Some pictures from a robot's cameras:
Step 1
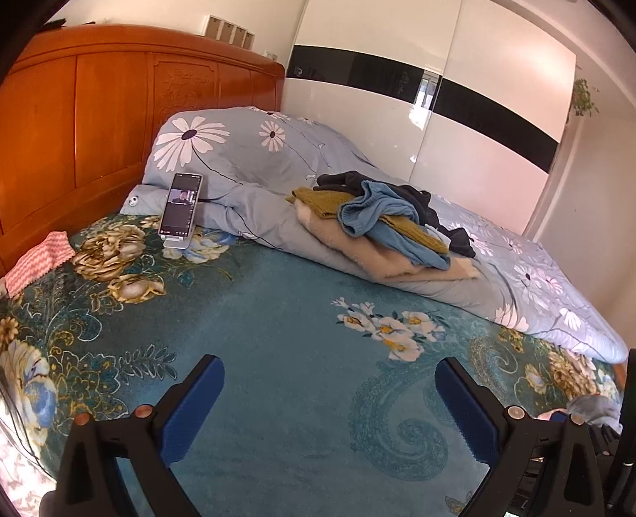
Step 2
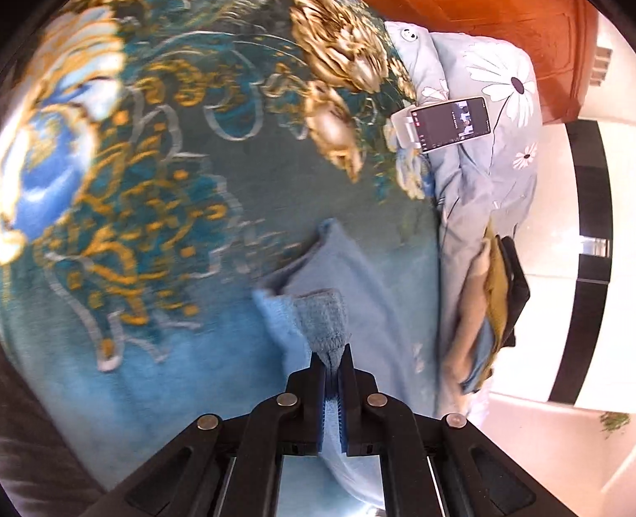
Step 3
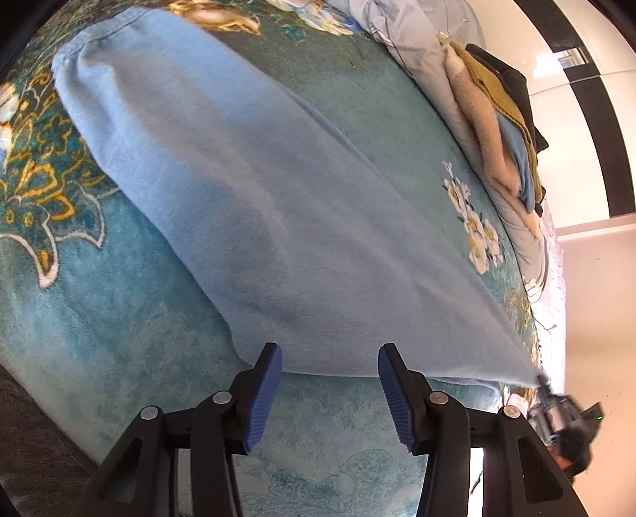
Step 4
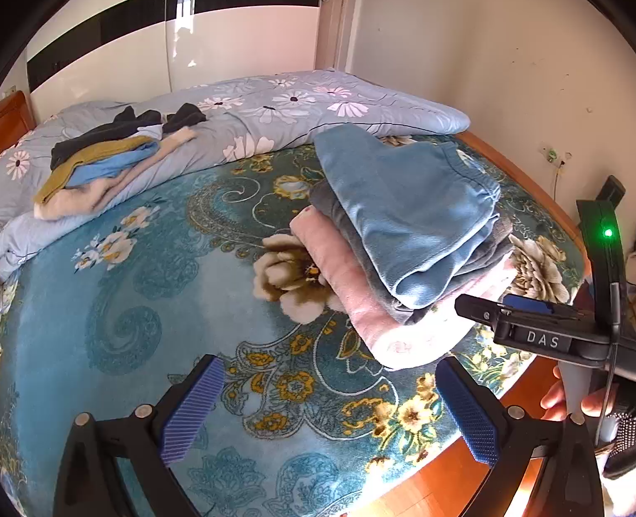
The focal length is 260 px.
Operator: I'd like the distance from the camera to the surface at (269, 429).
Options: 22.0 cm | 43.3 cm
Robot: 22.0 cm
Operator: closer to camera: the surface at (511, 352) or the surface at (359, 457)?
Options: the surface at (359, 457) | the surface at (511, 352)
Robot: the surface at (359, 457)
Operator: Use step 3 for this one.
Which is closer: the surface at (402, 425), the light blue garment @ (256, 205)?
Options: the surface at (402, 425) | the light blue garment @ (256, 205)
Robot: the surface at (402, 425)
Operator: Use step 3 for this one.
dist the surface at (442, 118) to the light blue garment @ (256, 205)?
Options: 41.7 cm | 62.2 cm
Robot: 41.7 cm
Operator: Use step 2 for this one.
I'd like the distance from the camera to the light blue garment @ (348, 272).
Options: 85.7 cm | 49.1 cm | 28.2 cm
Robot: 28.2 cm
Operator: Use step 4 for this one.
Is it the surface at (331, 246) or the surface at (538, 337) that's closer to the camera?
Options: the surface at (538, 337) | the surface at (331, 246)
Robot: the surface at (538, 337)
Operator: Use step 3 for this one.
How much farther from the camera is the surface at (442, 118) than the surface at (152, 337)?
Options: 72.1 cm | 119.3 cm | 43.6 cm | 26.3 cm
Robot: 26.3 cm
